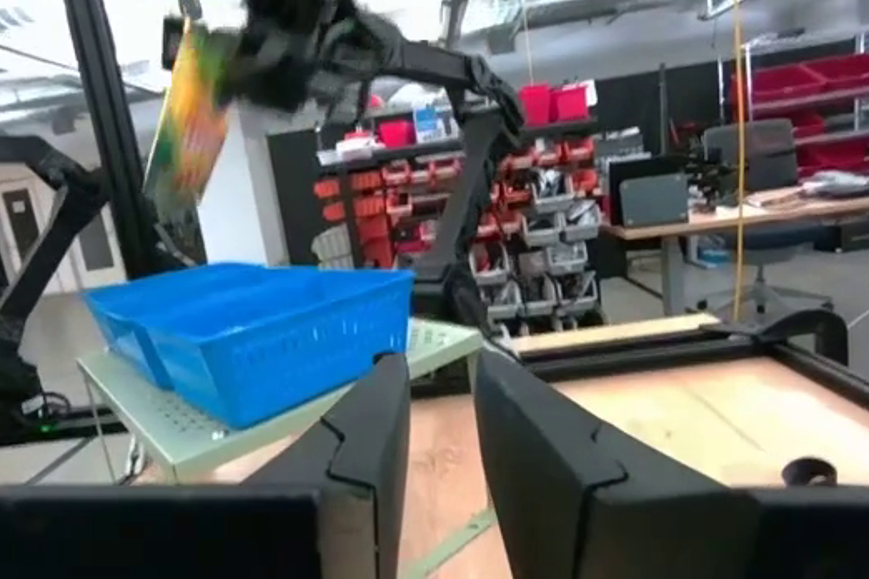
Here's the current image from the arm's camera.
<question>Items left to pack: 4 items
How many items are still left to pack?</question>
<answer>4 items</answer>
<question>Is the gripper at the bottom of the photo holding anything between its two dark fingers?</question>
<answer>No, the two fingers are apart with nothing held between them.</answer>
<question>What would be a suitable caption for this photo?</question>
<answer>A robot arm lifts a colourful package near blue baskets in a busy workshop.</answer>
<question>How far am I from the tray near column 260, row 340, measured at the fingertips? Use inches. A rough figure will do. Use a full sentence.</question>
<answer>From the fingertips, the distance to the tray near column 260, row 340 comes to 7 inches.</answer>
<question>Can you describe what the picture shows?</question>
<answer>Seen from between two dark gripper fingers, a black robot arm holds a blurry, colourful package above a small table with blue baskets, with shelves of red and grey bins and a desk in the background.</answer>
